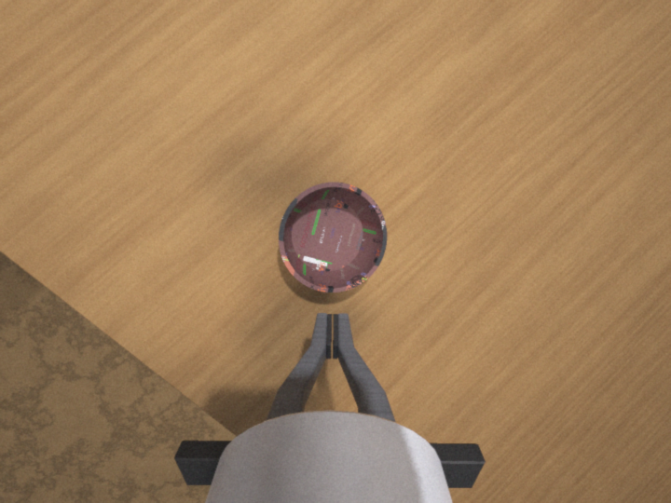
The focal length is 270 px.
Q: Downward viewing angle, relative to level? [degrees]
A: 76
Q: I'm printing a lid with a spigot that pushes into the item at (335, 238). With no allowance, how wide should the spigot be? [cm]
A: 7.1
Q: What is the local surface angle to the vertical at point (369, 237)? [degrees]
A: 20
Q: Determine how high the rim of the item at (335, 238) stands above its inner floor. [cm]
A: 2.6
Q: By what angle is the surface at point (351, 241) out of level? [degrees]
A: 0
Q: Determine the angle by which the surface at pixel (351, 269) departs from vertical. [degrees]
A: 20
